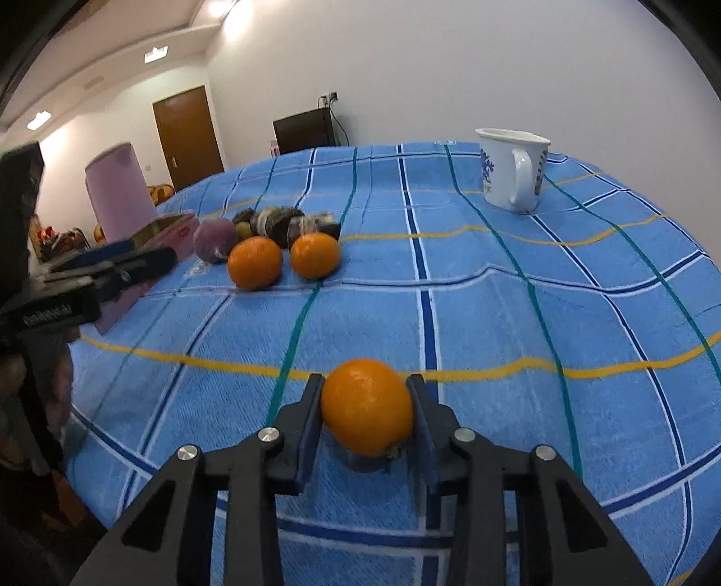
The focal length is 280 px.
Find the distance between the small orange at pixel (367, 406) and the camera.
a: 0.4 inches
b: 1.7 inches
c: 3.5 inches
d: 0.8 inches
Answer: c
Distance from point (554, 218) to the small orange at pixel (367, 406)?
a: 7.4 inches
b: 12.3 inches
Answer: b
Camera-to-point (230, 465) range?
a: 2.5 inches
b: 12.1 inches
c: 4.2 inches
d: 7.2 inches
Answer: a
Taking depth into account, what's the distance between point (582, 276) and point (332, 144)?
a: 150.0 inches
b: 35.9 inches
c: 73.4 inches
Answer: c
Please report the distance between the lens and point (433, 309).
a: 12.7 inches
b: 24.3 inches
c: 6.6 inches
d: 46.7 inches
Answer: c
